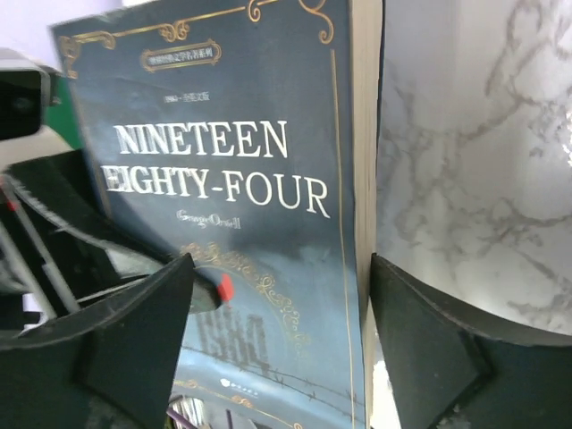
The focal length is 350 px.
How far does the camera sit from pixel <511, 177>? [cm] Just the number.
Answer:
11.8
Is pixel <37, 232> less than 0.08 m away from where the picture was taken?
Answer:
No
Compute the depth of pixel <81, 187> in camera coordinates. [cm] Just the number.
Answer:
19.0
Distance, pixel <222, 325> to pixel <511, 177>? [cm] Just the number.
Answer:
14.1
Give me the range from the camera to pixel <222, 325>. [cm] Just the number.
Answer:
17.6
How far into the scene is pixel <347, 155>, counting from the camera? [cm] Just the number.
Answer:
11.2
